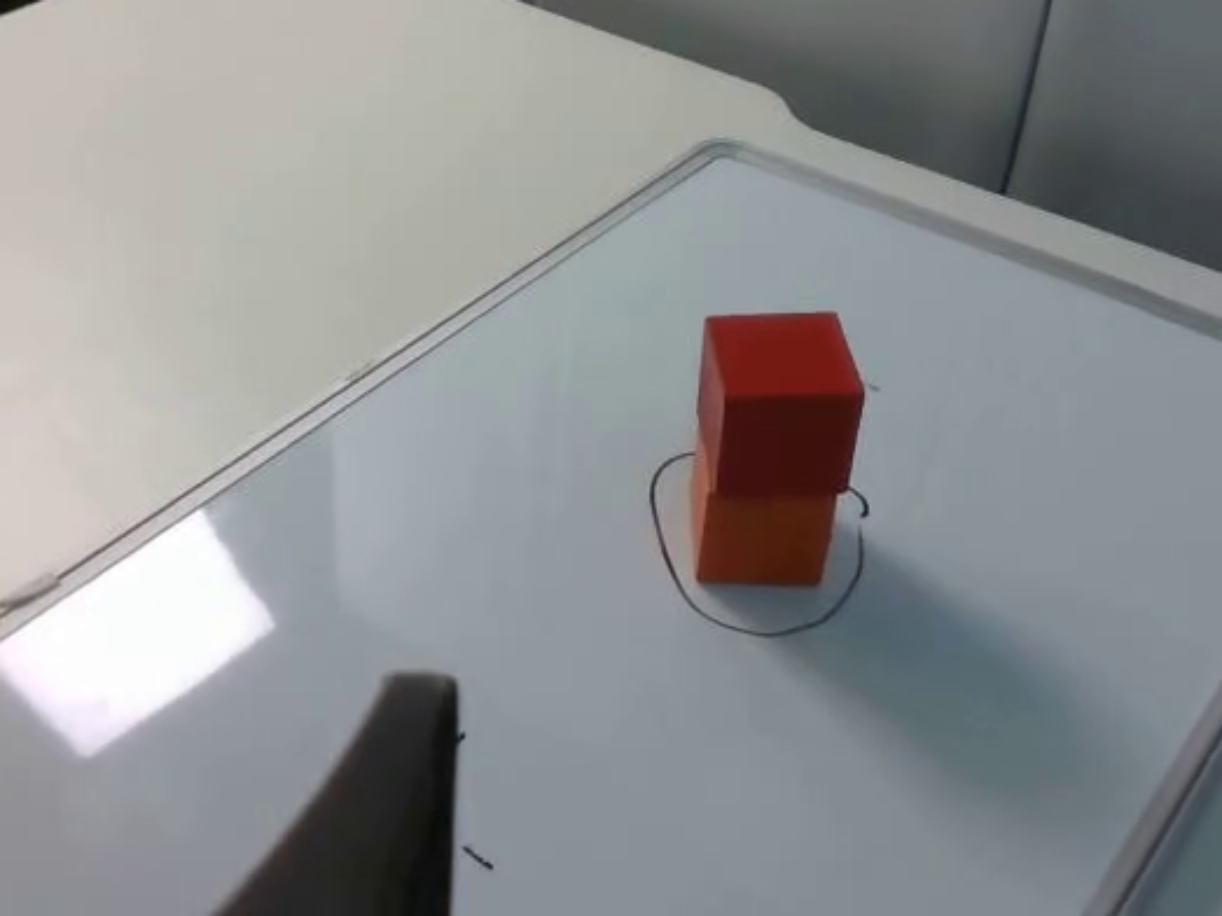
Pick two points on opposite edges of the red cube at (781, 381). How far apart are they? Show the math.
Actual size ≈ 6.6 cm
Endpoints: (781, 316), (781, 494)
Size in the image = 494 − 316 = 178 px
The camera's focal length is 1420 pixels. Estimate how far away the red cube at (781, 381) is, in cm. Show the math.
Depth = focal length × actual size / size in the image = 1420 × 6.6 / 178 = 52.7 cm
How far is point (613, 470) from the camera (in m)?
0.62
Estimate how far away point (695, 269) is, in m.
0.74
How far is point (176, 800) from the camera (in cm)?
49.2
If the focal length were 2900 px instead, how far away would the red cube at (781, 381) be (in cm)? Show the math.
Depth = focal length × actual size / size in the image = 2900 × 6.6 / 178 = 107.5 cm
